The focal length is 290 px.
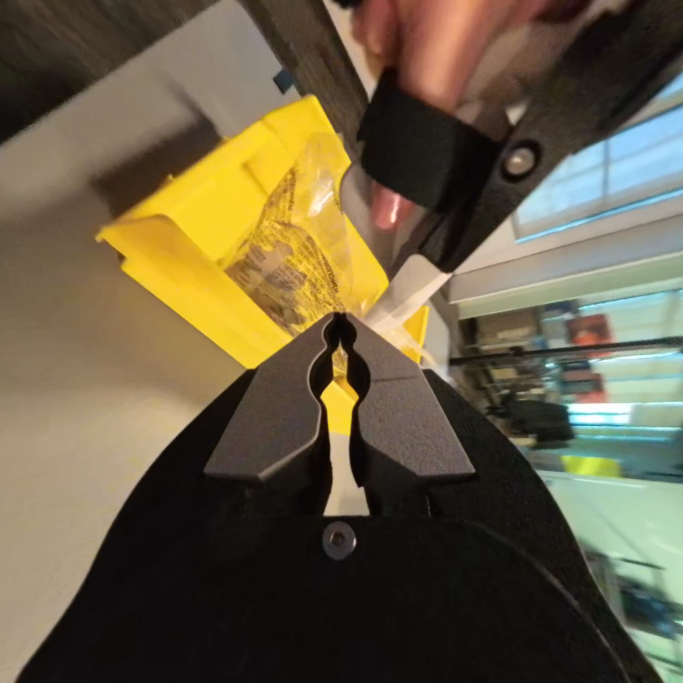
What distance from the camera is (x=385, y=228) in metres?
0.113

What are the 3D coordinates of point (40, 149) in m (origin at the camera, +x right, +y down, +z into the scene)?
(-0.193, -0.123, 0.184)

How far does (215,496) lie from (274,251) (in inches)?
4.92

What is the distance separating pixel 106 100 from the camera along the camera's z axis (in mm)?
218

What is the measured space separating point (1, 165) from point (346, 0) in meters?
0.215

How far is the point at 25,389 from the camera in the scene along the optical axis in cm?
16.4

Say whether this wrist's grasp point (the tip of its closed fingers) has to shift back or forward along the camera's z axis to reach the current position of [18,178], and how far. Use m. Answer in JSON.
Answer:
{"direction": "forward", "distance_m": 0.021}

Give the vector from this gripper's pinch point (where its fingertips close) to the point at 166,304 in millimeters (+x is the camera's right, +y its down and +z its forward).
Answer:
(-140, -16, 76)

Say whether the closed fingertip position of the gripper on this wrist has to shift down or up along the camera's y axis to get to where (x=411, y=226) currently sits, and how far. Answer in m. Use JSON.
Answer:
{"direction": "up", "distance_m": 0.031}

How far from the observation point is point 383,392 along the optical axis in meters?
0.087

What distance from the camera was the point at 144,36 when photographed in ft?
3.064

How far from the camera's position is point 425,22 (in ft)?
0.244

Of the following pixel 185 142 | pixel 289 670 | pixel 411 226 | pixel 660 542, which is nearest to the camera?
pixel 289 670

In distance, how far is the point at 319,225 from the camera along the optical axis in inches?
5.82

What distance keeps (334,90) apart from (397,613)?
8.105 feet

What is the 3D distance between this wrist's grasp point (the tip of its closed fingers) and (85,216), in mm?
196

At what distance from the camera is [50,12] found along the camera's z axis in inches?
29.45

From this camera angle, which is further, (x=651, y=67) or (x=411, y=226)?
(x=411, y=226)

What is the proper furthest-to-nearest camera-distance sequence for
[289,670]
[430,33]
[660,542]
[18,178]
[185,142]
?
[660,542] → [185,142] → [18,178] → [430,33] → [289,670]

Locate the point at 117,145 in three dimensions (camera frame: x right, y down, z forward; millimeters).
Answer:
(-171, -150, 219)

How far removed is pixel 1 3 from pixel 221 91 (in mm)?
940

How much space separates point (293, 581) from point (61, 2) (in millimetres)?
1408

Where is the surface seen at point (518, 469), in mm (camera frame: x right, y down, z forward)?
(41, 29, 66)

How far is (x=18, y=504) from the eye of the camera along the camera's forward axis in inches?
6.13

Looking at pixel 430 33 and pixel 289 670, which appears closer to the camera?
pixel 289 670

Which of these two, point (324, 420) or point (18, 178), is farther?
point (18, 178)

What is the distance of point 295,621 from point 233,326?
19.1 cm
